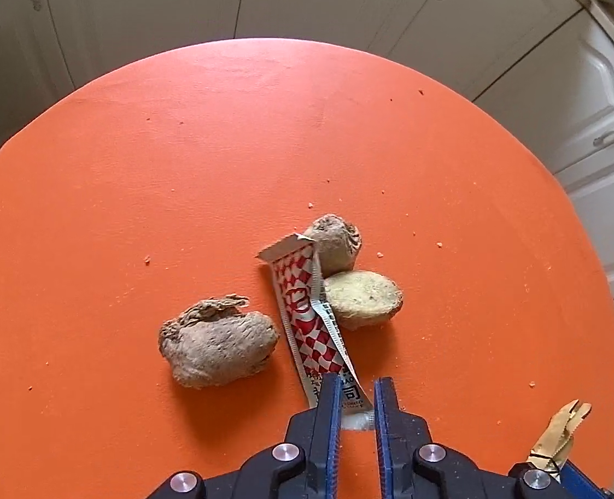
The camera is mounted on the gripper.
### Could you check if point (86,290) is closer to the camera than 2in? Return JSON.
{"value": false}

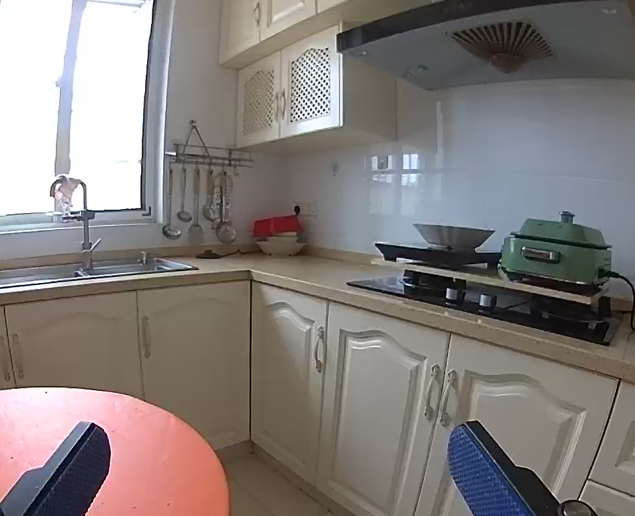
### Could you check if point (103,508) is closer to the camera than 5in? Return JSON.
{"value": false}

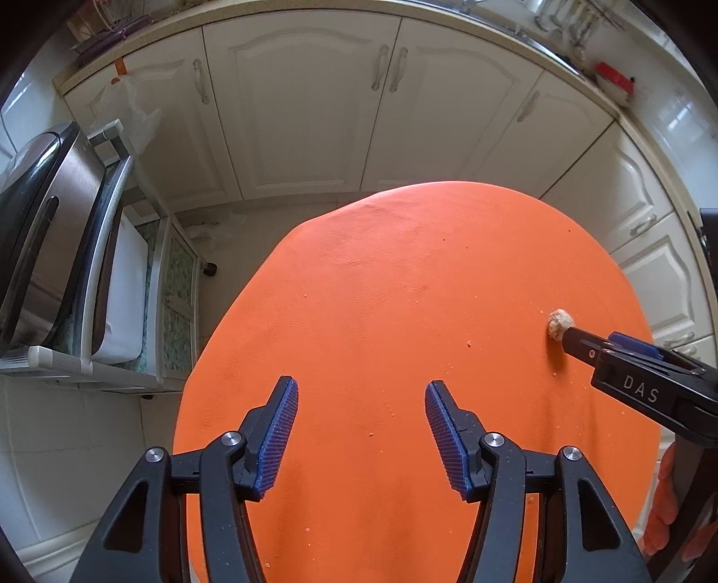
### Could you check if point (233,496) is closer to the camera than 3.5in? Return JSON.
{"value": true}

